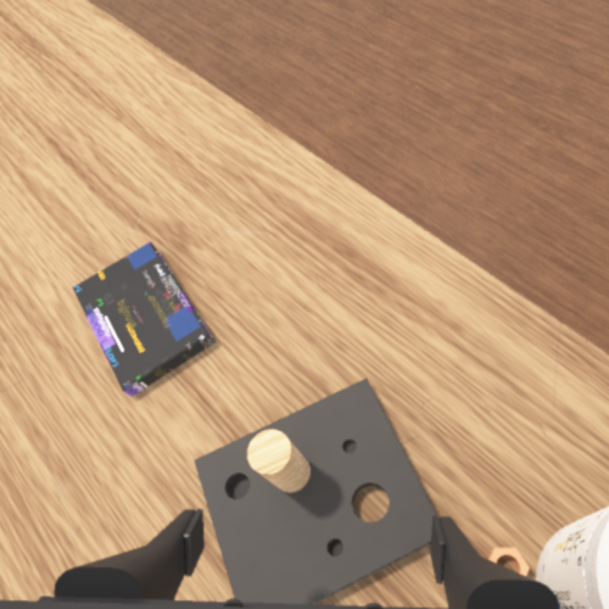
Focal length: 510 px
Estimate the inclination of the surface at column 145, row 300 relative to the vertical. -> ~90 degrees.
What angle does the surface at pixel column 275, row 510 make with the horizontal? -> ~0 degrees.
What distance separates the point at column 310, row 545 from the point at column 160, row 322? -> ~0.16 meters.
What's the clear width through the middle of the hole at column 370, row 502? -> ~0.02 meters.
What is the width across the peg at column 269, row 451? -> ~0.02 meters.
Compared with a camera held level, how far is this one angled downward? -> ~58 degrees.
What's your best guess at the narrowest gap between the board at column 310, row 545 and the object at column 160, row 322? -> ~0.06 meters.
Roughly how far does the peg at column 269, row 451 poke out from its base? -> ~0.04 meters.
